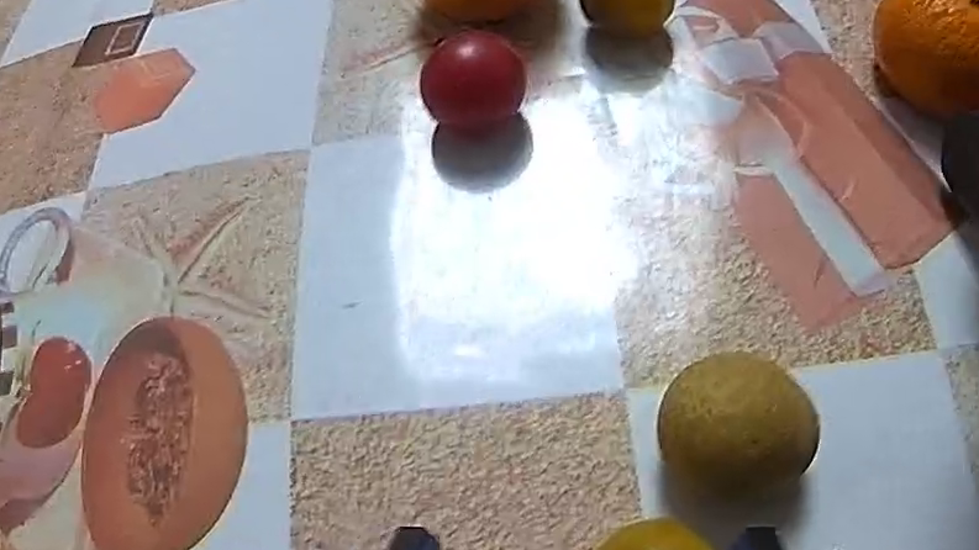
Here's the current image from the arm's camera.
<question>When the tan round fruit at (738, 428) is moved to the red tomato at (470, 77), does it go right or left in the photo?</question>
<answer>Left.</answer>
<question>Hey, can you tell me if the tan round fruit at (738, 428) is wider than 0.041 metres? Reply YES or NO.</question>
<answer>NO.</answer>
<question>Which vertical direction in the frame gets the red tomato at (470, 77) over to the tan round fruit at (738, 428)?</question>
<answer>Down.</answer>
